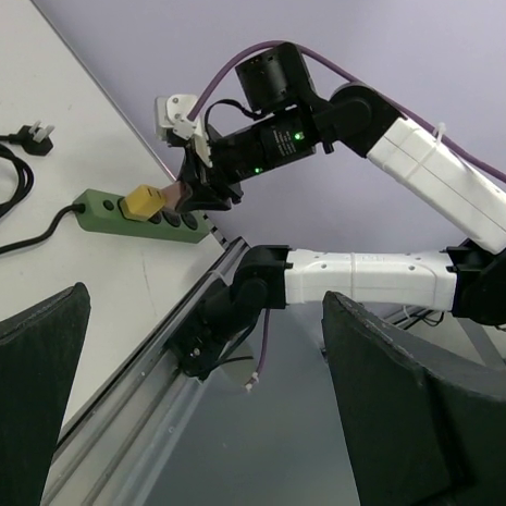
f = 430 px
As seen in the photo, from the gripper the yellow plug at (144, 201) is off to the left.
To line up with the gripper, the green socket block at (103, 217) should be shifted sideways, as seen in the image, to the right.
